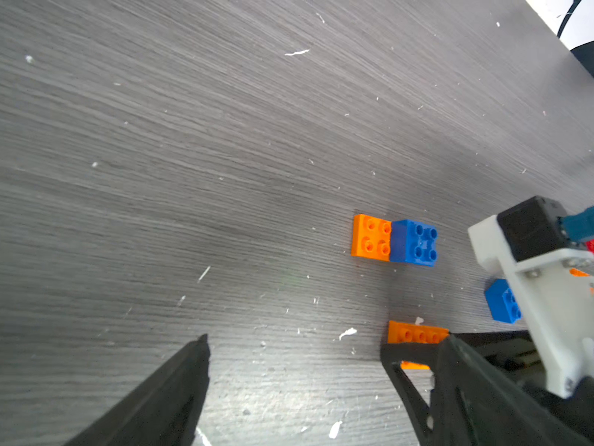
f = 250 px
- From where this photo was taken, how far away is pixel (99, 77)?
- approx. 15.2 cm
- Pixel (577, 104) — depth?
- approx. 44.1 cm
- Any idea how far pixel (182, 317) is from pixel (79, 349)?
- approx. 4.6 cm
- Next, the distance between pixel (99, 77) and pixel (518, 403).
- approx. 22.8 cm
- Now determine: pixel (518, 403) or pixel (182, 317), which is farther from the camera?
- pixel (182, 317)
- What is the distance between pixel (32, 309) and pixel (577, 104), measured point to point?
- approx. 79.4 cm
